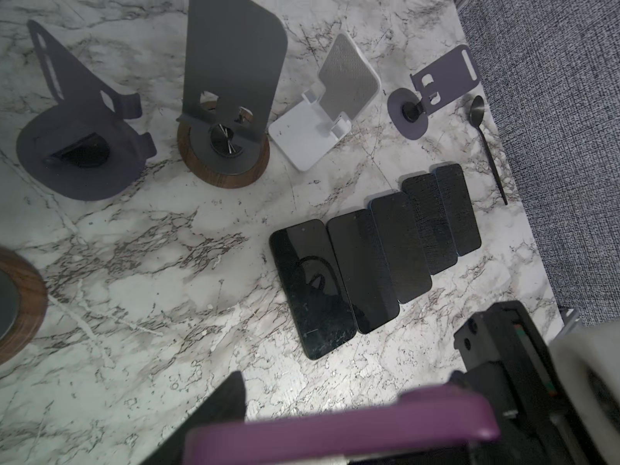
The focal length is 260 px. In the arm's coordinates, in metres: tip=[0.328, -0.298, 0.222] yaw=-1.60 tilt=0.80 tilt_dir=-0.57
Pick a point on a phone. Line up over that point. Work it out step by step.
Phone: pixel (340, 426)
Where the gripper would land: (248, 327)
Error right in the picture ~ -0.022 m (as if seen from straight overhead; perspective puts the point's pixel right of the landing spot)
Error up in the picture ~ 0.006 m (as if seen from straight overhead; perspective puts the point's pixel below the landing spot)
Picture right, in the arm's axes = (cos(yaw), sin(yaw)) = (cos(-1.60), sin(-1.60)) = (-0.029, -1.000)
Picture up, in the arm's axes = (-sin(yaw), cos(yaw)) = (1.000, -0.029)
Move = error right * picture right + error up * picture up = -0.022 * (-0.029, -1.000) + 0.006 * (1.000, -0.029) = (0.007, 0.022) m
New position = tip + move = (0.328, -0.298) + (0.007, 0.022) = (0.335, -0.276) m
Length of the move = sqrt(0.007**2 + 0.022**2) = 0.023 m
Already lined up (within 0.02 m)? 0.023 >= 0.02, so no
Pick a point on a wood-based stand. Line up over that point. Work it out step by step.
Wood-based stand: pixel (224, 153)
Where the gripper would land: (248, 327)
Error right in the picture ~ -0.039 m
Error up in the picture ~ 0.172 m
Picture right, in the arm's axes = (cos(yaw), sin(yaw)) = (cos(-1.60), sin(-1.60)) = (-0.029, -1.000)
Picture up, in the arm's axes = (-sin(yaw), cos(yaw)) = (1.000, -0.029)
Move = error right * picture right + error up * picture up = -0.039 * (-0.029, -1.000) + 0.172 * (1.000, -0.029) = (0.173, 0.034) m
New position = tip + move = (0.328, -0.298) + (0.173, 0.034) = (0.501, -0.264) m
Length of the move = sqrt(0.173**2 + 0.034**2) = 0.176 m
Already lined up (within 0.02 m)? 0.176 >= 0.02, so no
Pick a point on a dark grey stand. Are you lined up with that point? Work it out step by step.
Dark grey stand: pixel (82, 161)
Where the gripper would land: (248, 327)
Error right in the picture ~ -0.151 m
Error up in the picture ~ 0.143 m
Picture right, in the arm's axes = (cos(yaw), sin(yaw)) = (cos(-1.60), sin(-1.60)) = (-0.029, -1.000)
Picture up, in the arm's axes = (-sin(yaw), cos(yaw)) = (1.000, -0.029)
Move = error right * picture right + error up * picture up = -0.151 * (-0.029, -1.000) + 0.143 * (1.000, -0.029) = (0.147, 0.147) m
New position = tip + move = (0.328, -0.298) + (0.147, 0.147) = (0.475, -0.151) m
Length of the move = sqrt(0.147**2 + 0.147**2) = 0.208 m
Lined up (within 0.02 m)? 0.208 >= 0.02, so no
